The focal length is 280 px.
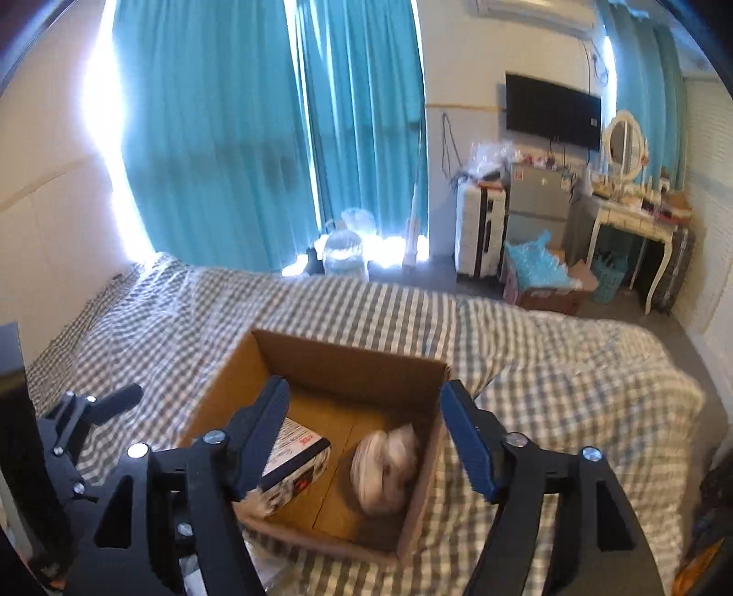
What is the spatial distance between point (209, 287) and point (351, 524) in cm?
55.1

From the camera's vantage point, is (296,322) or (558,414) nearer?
(558,414)

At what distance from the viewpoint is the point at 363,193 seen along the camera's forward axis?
2.085m

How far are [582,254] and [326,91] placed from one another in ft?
6.991

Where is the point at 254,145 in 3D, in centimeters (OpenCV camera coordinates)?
(-66.3, -97.0, 139.6)

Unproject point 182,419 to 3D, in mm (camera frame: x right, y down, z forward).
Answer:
(-258, 156, 313)

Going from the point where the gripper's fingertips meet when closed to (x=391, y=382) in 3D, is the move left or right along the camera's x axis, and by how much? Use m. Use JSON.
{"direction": "right", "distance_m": 0.025}

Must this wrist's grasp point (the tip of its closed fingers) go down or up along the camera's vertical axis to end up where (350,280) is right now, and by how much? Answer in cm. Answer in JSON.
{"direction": "up", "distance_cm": 8.6}

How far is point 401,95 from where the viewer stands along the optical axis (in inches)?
61.79

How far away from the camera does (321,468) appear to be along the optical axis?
0.255m

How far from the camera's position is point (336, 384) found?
12.48 inches

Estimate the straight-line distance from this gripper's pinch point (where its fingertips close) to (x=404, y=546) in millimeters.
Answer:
141

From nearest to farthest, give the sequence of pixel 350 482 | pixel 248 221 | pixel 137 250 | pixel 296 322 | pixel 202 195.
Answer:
pixel 350 482
pixel 296 322
pixel 137 250
pixel 202 195
pixel 248 221

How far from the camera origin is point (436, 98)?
146.8cm

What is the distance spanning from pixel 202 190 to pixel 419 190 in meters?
1.493

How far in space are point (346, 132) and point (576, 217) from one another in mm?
1754

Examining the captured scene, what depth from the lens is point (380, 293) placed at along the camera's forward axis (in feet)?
1.569

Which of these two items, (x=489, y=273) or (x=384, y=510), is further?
(x=489, y=273)

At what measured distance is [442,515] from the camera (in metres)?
0.228

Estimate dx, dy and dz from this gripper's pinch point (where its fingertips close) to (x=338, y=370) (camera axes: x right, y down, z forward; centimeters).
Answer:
(-3.0, 3.1, 16.8)

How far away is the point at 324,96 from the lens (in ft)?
5.483

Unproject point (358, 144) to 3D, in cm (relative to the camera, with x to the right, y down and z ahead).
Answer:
(-5.5, -121.5, 185.9)

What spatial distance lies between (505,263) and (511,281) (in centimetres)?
18.6

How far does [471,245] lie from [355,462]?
160.8cm

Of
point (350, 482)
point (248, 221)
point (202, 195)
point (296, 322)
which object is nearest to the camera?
point (350, 482)

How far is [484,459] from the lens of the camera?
2.71 inches

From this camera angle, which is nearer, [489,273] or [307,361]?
[307,361]
